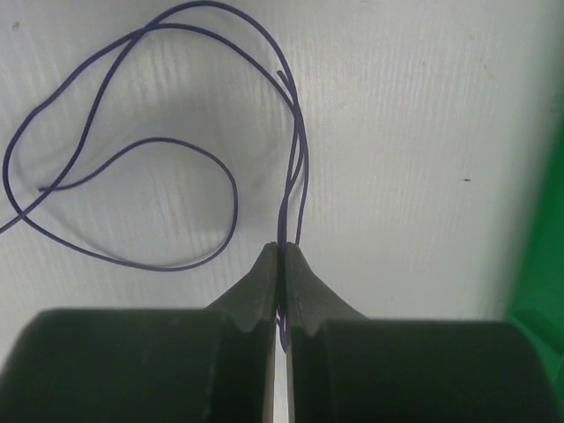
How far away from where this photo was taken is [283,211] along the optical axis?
0.179 metres

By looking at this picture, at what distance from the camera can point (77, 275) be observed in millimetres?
176

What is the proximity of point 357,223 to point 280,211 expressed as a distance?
0.046 metres

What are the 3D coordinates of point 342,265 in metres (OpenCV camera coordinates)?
(0.033, 0.033, 0.202)

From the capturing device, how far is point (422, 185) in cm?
19.5

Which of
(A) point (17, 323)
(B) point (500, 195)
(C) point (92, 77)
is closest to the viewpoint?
(C) point (92, 77)

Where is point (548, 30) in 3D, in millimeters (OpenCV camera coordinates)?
(134, -91, 177)

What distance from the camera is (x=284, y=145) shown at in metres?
0.172

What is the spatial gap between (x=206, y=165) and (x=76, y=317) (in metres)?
0.139

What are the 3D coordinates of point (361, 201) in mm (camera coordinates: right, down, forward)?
(42, -5, 190)

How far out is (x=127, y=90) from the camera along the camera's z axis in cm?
15.2

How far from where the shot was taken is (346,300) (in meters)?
0.212

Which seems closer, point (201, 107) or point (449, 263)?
point (201, 107)

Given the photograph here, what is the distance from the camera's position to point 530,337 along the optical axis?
198 mm

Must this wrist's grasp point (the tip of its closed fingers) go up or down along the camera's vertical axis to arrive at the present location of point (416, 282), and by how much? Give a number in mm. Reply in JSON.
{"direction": "down", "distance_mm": 28}

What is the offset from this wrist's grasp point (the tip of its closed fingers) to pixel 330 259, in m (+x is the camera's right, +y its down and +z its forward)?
(0.027, 0.011, 0.050)

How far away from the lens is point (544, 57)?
0.179 metres

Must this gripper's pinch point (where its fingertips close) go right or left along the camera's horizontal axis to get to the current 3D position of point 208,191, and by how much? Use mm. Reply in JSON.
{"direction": "left", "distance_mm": 38}

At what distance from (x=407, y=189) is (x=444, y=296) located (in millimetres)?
84

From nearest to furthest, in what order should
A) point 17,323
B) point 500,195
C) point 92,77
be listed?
point 92,77
point 17,323
point 500,195

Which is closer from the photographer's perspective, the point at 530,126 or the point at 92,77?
the point at 92,77

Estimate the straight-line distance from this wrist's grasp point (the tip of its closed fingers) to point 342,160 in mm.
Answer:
61

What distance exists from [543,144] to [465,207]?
52mm

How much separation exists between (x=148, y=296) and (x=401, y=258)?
0.485 ft

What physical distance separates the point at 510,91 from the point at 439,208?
73mm

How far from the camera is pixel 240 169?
17.2 centimetres
